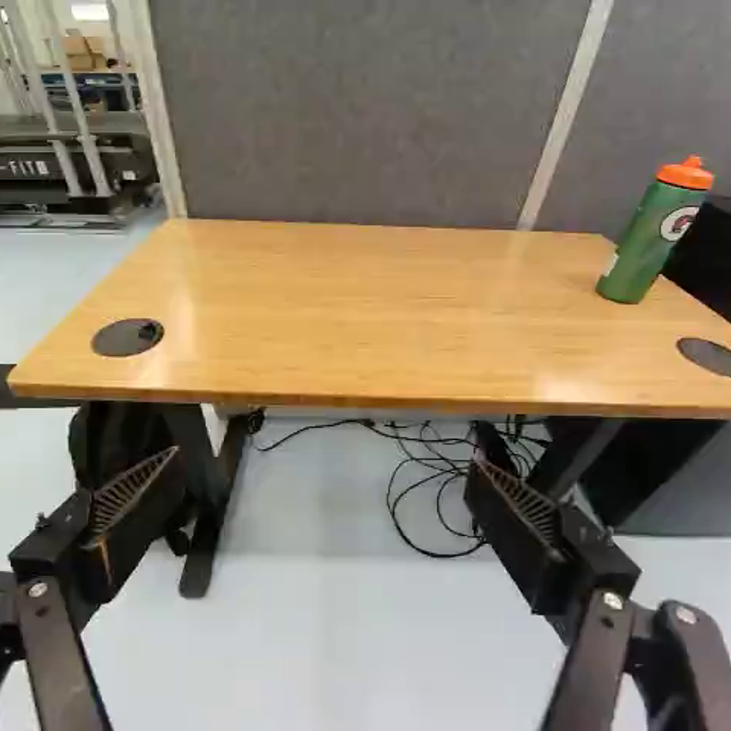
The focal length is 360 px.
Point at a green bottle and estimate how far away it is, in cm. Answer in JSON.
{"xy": [644, 245], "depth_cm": 54.8}
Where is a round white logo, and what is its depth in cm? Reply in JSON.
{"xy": [678, 224], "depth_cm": 51.9}
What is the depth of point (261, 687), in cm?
73.9
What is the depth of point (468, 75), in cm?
70.7
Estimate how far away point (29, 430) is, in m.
1.236
